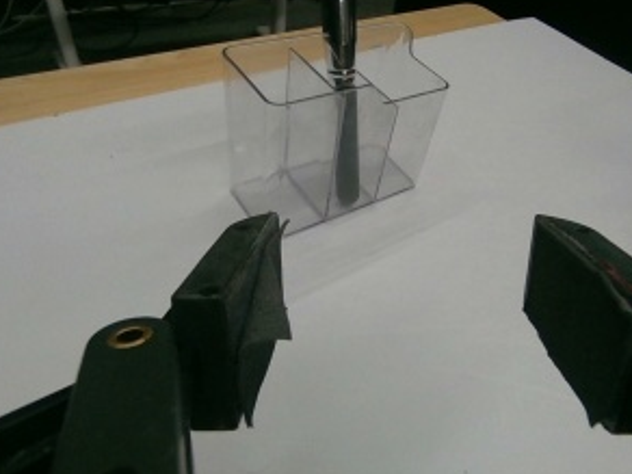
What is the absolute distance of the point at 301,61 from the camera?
269 millimetres

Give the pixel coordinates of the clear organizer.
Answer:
[334,130]

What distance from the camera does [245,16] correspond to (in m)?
2.053

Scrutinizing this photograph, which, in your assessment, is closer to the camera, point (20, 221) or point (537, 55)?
point (20, 221)

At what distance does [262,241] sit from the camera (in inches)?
3.58

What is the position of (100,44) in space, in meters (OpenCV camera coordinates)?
(-0.772, -0.697, 1.753)

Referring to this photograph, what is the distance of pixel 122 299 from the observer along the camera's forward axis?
26.7cm

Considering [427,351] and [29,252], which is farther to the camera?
[29,252]

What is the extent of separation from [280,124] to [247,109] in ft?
0.084

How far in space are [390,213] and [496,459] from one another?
0.170 meters

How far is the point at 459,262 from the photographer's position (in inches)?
12.08

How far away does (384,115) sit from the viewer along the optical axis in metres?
0.272

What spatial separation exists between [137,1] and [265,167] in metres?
1.927

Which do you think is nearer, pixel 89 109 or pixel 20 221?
pixel 20 221

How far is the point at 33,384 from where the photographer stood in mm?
232

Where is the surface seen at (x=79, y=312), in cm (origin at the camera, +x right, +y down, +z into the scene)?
(-12.3, 4.0, 25.9)

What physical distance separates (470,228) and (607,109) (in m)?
0.271

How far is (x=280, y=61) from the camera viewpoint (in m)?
0.278
